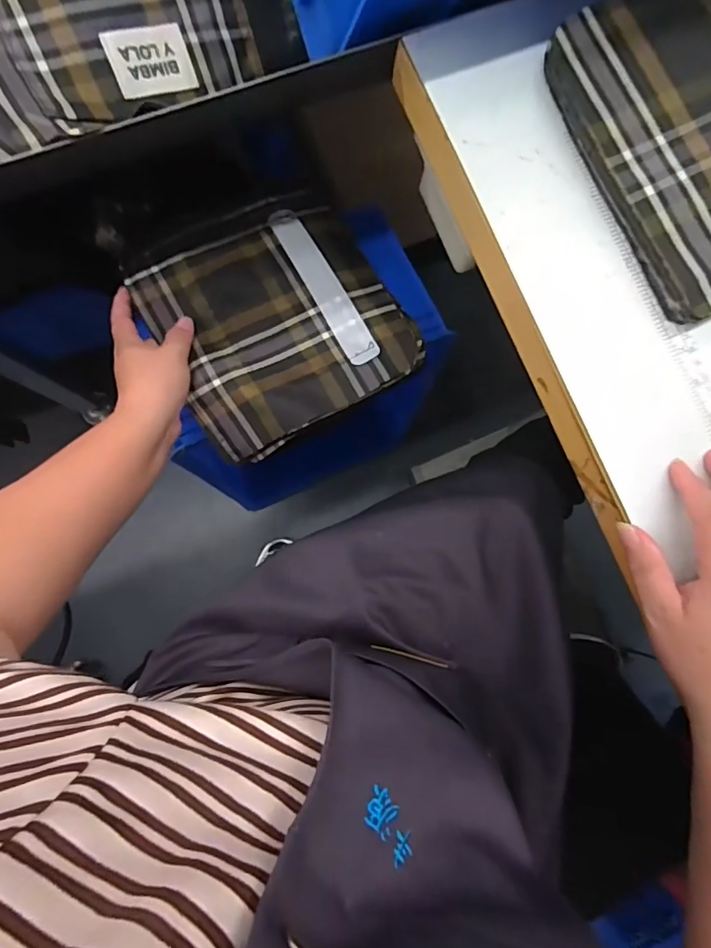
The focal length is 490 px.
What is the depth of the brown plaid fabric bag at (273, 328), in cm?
47.2
